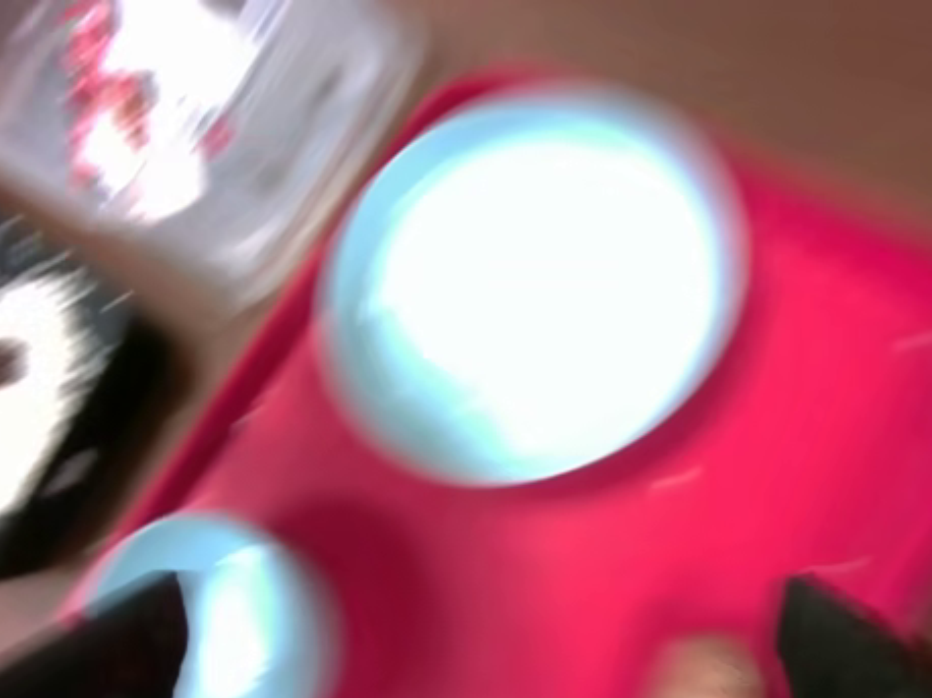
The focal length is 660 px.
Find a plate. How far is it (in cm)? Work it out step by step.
Position in the image: (542, 275)
Endpoints: (351, 406), (713, 164)
Size in pixels = √((713 − 351)² + (406 − 164)²) = 435 px
Actual size ≈ 20.1 cm
Distance from the camera = focal length × actual size / size in pixels = 660 × 20.1 / 435 = 30.5 cm
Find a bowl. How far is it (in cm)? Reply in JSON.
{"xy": [235, 609], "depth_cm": 31.7}
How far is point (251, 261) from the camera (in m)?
0.370
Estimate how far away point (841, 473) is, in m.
0.258
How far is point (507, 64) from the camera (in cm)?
35.6
